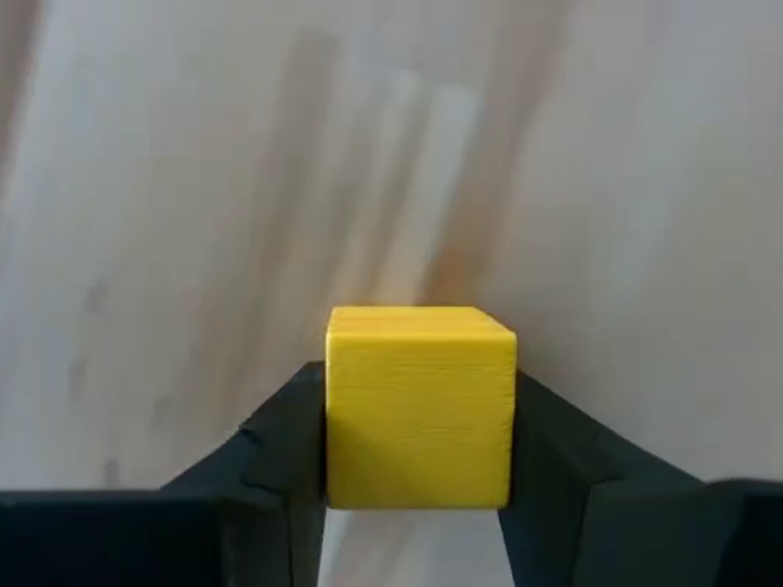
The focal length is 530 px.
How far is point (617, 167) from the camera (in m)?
0.11
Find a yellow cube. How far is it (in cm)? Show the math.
Position in the image: (418, 359)
Opposite edges: (327, 407), (513, 407)
Size in the image = 513 - 327 = 186 px
Actual size ≈ 2.9 cm
Distance = focal length * actual size / size in the image = 530 * 2.9 / 186 = 8.3 cm
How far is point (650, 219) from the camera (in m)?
0.11
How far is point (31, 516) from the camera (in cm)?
3.4
